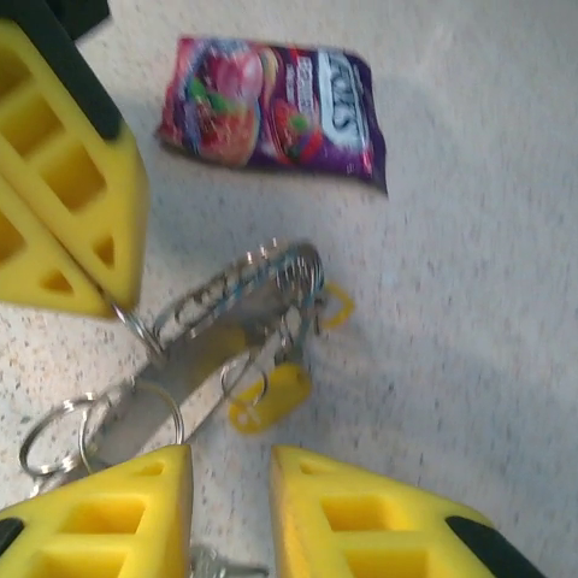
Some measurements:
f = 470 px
Lining my fingers up with the yellow tag @ (x=271, y=397) takes a sideways move of one inch to the right.
The forward distance from the fingertips along the gripper's axis to the yellow tag @ (x=271, y=397) is five inches.
